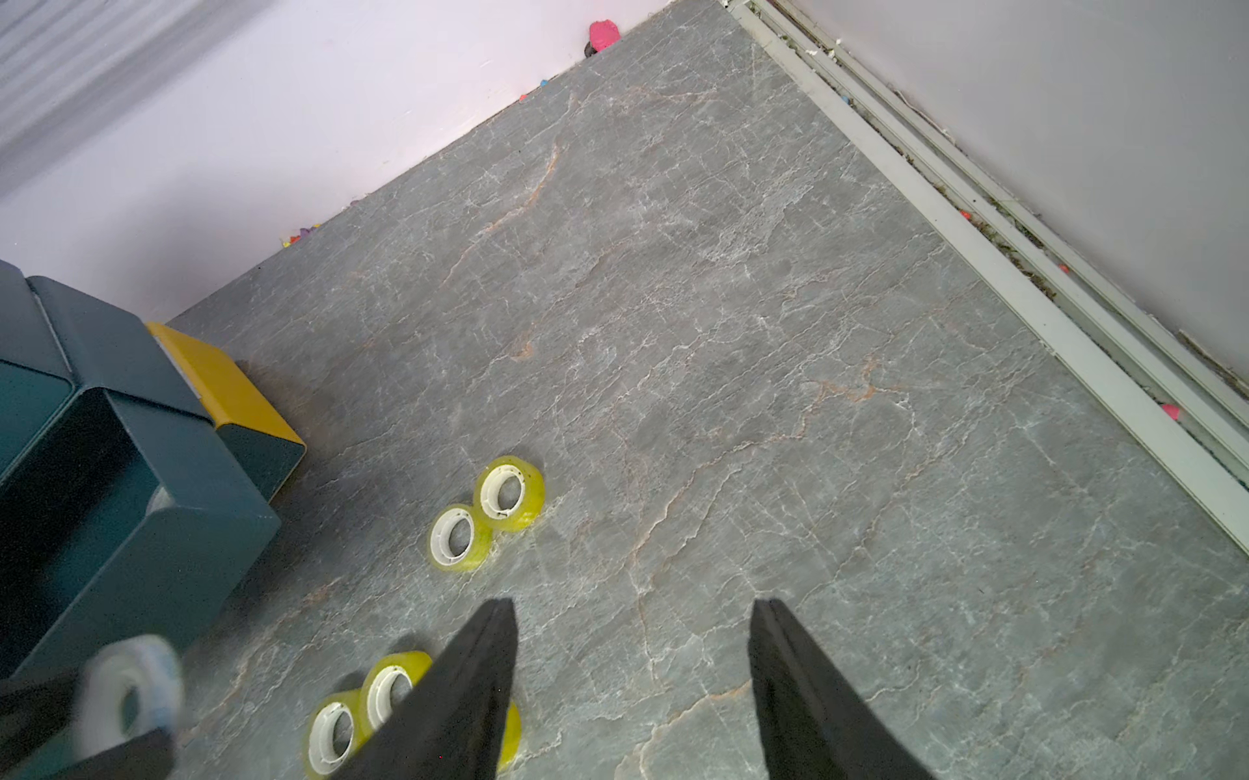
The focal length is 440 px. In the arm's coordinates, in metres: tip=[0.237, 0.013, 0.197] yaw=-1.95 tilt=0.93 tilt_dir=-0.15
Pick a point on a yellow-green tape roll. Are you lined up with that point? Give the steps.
Yellow-green tape roll: at (514, 518)
Spot straight below the gripper: (721, 609)
Error right in the image ~ -0.134 m
Error up in the image ~ 0.051 m
Image right, in the arm's axes = (cos(yaw), sin(yaw)) = (cos(-1.95), sin(-1.95)) = (-0.370, -0.929)
Image up, in the arm's axes = (-sin(yaw), cos(yaw)) = (0.929, -0.370)
Move = error right * image right + error up * image up = -0.134 * (-0.370, -0.929) + 0.051 * (0.929, -0.370) = (0.097, 0.106) m
Target = tip + move = (0.237, 0.013) + (0.097, 0.106) = (0.334, 0.119) m
Distance to move = sqrt(0.097**2 + 0.106**2) = 0.144 m
Lined up (within 0.02 m)? 0.144 >= 0.02, so no
